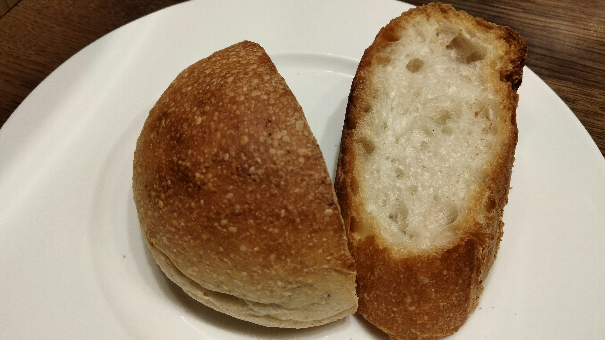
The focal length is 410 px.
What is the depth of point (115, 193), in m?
0.175
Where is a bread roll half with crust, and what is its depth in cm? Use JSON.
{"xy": [241, 196], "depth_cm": 11.9}
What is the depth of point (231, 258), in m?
0.124
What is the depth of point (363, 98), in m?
0.158
